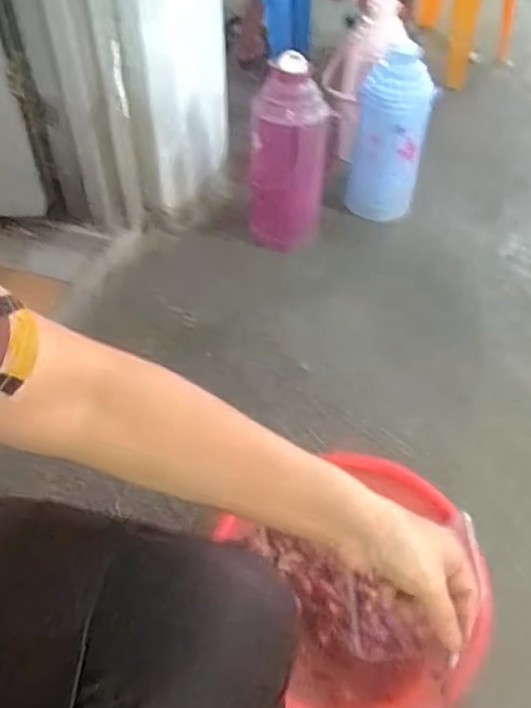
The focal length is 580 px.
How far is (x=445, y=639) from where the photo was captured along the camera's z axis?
15.92 inches

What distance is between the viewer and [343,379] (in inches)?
41.73

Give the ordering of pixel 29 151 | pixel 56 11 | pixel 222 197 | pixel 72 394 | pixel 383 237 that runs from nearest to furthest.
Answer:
pixel 72 394, pixel 56 11, pixel 29 151, pixel 383 237, pixel 222 197

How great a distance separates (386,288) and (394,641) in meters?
0.706

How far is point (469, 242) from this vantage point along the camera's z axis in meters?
1.327

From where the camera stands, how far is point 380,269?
125.5 cm

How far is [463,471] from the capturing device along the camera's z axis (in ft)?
3.006

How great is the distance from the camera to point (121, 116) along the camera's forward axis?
1.153m

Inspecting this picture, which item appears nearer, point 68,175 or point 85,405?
point 85,405

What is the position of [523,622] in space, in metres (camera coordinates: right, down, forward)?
(0.354, 0.367, 0.761)

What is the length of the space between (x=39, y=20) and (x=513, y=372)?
3.364ft

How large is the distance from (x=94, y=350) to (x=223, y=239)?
97.6 cm

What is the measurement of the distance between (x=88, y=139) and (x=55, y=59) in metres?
0.144

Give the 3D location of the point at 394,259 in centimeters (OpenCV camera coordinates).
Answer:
(28.8, -20.7, 127.3)

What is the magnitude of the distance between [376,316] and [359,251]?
199 mm

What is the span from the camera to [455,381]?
1057 millimetres

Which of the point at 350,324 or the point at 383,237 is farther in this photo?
the point at 383,237

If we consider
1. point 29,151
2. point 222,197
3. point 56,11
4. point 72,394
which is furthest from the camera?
point 222,197

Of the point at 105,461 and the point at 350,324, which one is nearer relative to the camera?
the point at 105,461

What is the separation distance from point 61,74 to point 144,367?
886 millimetres

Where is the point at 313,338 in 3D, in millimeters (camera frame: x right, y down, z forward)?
(98, -28, 1132)

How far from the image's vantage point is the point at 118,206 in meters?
1.257

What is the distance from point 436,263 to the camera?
126.3 centimetres
